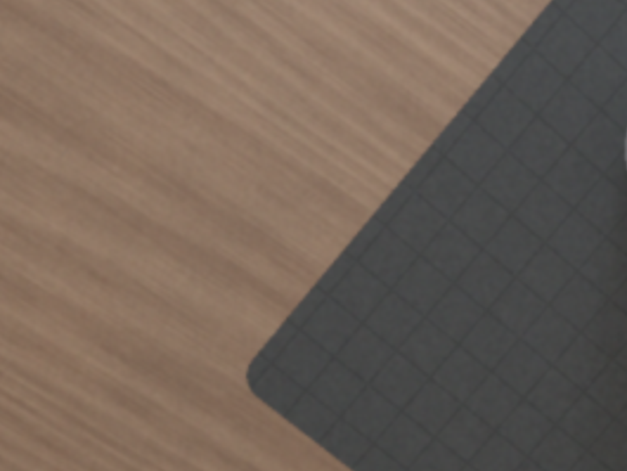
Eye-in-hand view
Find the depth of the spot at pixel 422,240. I'd estimate 35.0 cm.
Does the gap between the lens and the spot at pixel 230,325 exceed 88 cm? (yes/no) No
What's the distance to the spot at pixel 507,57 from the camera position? Close to 34.3 cm.
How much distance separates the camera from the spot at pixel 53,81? Depth: 34.7 cm.
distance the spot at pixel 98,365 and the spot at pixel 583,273 Just about 18.2 cm.
